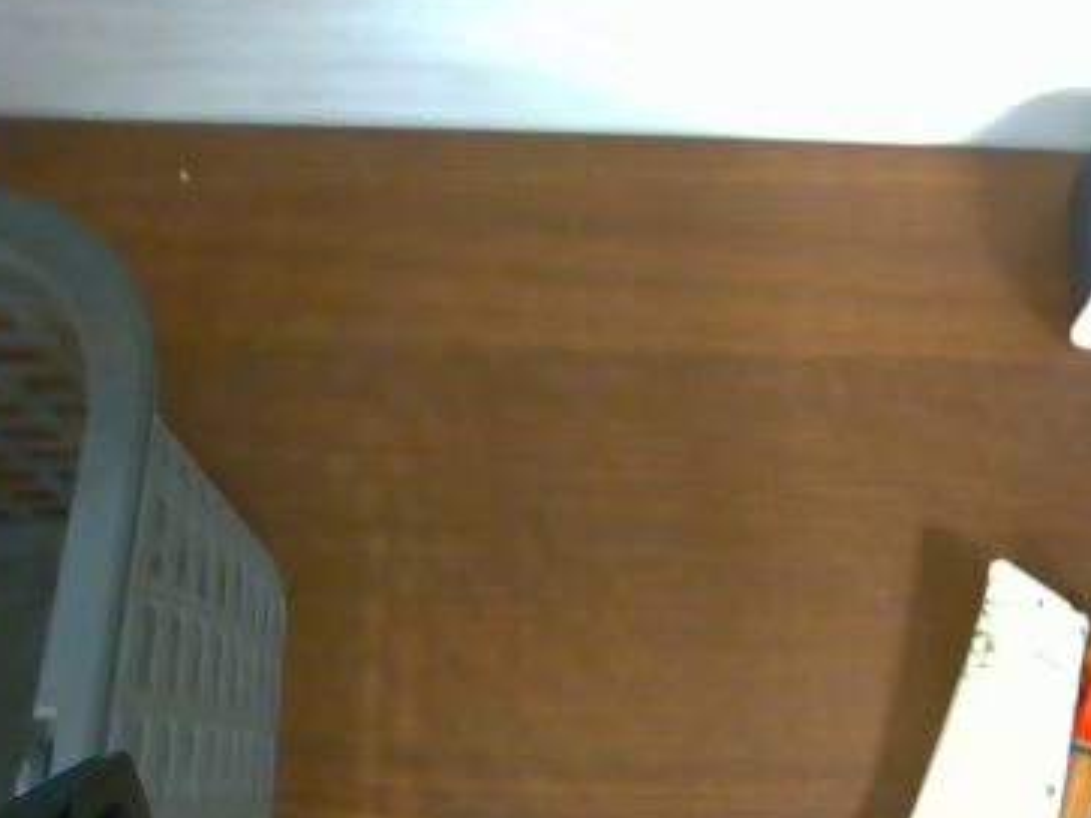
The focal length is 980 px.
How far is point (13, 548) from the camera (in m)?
0.53
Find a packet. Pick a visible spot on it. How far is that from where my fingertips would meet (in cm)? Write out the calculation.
Where the fingertips would meet: at (629, 804), depth ≈ 9.5 cm
Packet: at (984, 816), depth ≈ 46.9 cm
Forward = object depth − fingertip depth = 46.9 − 9.5 = 37.4 cm
Right of the fingertips ≈ 16.7 cm
Down from the fingertips ≈ 13.9 cm
Total distance = √(forward² + right² + down²) = √(37.4² + 16.7² + 13.9²) = 43.3 cm
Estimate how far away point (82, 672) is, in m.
0.25
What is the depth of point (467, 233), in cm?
61.3
